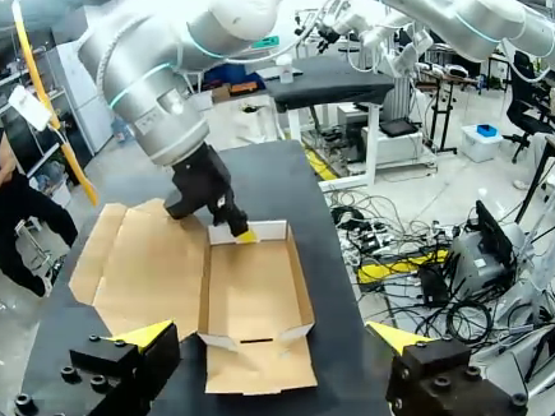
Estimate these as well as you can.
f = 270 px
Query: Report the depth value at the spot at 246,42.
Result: 31 centimeters
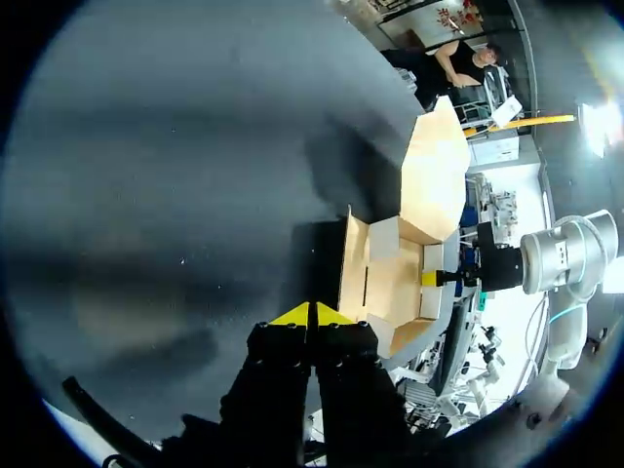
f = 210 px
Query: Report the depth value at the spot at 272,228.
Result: 15 centimeters
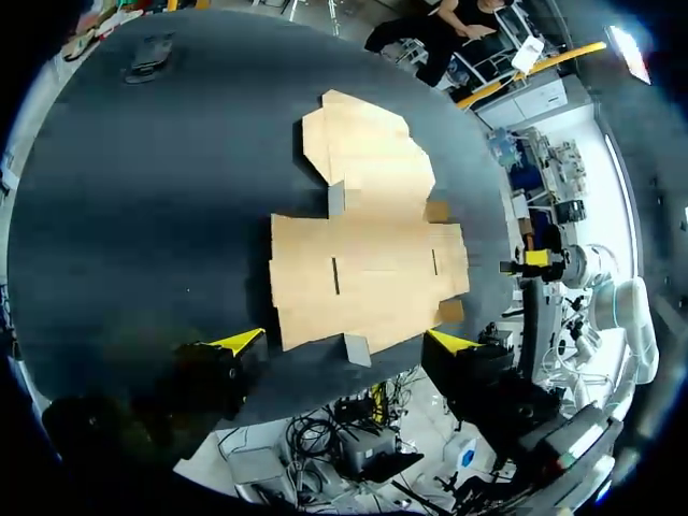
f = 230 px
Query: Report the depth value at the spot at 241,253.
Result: 21 centimeters
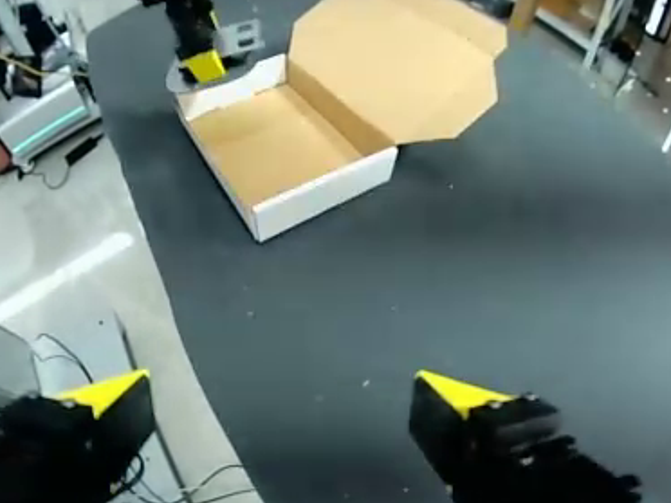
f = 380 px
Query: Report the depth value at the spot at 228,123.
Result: 39 centimeters
